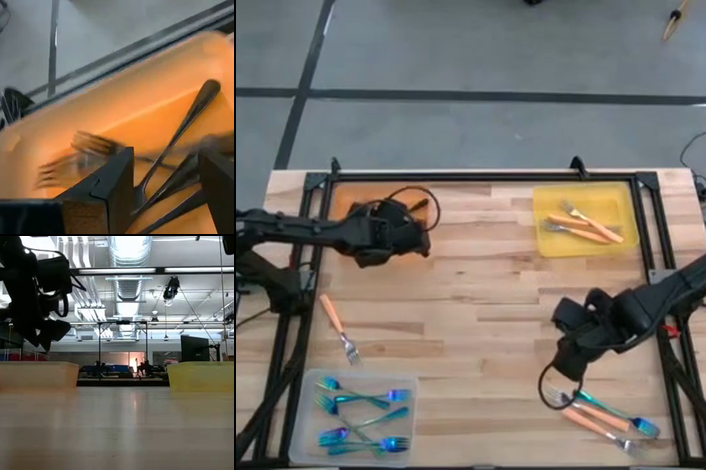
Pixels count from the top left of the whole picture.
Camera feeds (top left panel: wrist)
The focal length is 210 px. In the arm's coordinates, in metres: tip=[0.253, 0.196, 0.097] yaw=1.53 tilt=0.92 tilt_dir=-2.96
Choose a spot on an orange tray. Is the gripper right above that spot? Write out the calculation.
Orange tray: at (132, 97)
Going straight down, the gripper lands at: (190, 194)
Gap right in the image ≈ -0.053 m
Gap up in the image ≈ 0.109 m
Image right, in the arm's axes = (cos(yaw), sin(yaw)) = (cos(1.53), sin(1.53)) = (0.041, 0.999)
Image up, in the arm's axes = (-sin(yaw), cos(yaw)) = (-0.999, 0.041)
Move = gap right × image right + gap up × image up = -0.053 × (0.041, 0.999) + 0.109 × (-0.999, 0.041) = (-0.111, -0.048) m
New position = tip + move = (0.253, 0.196) + (-0.111, -0.048) = (0.142, 0.148) m
Distance to move = √((-0.111)² + (-0.048)²) = 0.121 m
Lined up (within 0.02 m)? 0.121 ≥ 0.02, so no
